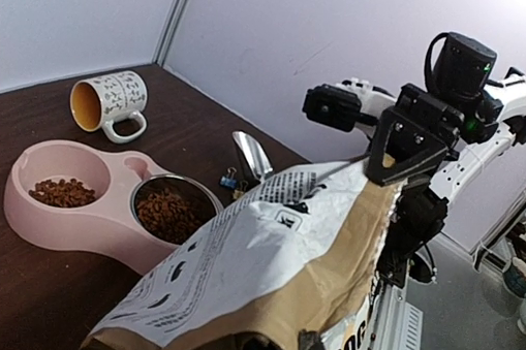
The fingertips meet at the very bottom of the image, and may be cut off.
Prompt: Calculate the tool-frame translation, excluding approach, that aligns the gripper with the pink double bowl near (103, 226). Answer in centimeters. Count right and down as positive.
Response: -21.5, 11.8

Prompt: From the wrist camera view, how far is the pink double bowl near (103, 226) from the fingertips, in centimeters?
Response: 33.3

